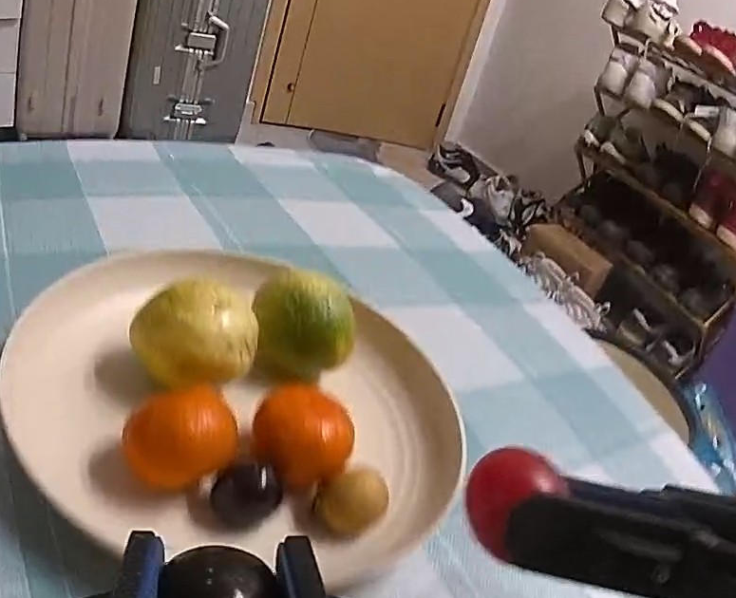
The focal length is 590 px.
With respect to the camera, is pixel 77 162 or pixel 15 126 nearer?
pixel 77 162

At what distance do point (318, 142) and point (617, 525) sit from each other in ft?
8.361

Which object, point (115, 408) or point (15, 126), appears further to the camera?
point (15, 126)

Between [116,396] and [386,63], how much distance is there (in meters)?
2.666

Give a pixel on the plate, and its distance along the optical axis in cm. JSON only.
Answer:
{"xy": [46, 385], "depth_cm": 24.2}

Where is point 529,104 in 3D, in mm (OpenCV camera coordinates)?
(814, -945, 2664)

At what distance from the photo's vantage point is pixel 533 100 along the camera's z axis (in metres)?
2.644

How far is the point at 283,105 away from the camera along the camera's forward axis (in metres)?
2.548

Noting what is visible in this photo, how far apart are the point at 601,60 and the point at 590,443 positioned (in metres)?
2.422

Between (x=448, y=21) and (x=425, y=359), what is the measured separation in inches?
107.69

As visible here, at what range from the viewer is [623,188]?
2058 mm

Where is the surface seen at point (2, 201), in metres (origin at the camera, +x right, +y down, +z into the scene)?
(-0.279, -0.088, 0.391)

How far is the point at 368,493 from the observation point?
0.240 meters

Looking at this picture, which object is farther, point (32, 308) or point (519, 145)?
point (519, 145)

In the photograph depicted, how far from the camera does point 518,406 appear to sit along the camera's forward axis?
39.4cm

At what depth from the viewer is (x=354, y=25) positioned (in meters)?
2.456

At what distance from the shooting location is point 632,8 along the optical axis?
177.6 cm

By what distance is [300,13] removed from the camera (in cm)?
231.0
